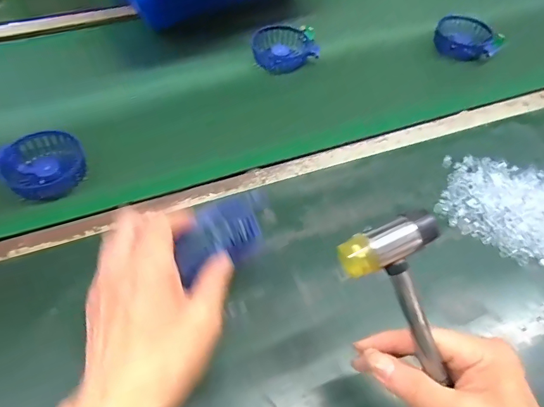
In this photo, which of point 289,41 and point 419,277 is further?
point 289,41

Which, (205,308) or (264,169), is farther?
(264,169)

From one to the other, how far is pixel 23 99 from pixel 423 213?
76.1 cm

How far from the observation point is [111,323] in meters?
0.226

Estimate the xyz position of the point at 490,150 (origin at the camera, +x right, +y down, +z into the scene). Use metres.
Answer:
(0.278, -0.067, 0.514)

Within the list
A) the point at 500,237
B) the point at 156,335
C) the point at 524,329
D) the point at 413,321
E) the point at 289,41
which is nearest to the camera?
the point at 156,335

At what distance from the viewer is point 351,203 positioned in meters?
0.466

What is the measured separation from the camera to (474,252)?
434mm

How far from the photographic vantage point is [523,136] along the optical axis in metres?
0.525

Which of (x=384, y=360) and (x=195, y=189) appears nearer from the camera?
(x=384, y=360)

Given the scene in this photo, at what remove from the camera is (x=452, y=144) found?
1.724 ft

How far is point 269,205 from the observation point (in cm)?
45.3

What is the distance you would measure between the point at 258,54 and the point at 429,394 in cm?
51.8

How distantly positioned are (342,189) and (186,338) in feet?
0.973

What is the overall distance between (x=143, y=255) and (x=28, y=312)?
0.217 m

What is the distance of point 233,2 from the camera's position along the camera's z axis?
2.460ft

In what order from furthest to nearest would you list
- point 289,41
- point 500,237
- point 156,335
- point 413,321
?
point 289,41
point 500,237
point 413,321
point 156,335

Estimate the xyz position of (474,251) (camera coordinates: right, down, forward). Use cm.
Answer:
(21.8, 5.2, 43.5)

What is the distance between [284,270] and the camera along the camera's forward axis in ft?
1.347

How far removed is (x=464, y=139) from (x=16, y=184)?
0.544 m

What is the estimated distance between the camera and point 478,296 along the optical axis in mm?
405

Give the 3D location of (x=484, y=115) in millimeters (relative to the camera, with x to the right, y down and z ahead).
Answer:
(309, -129, 589)

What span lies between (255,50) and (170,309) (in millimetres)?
480
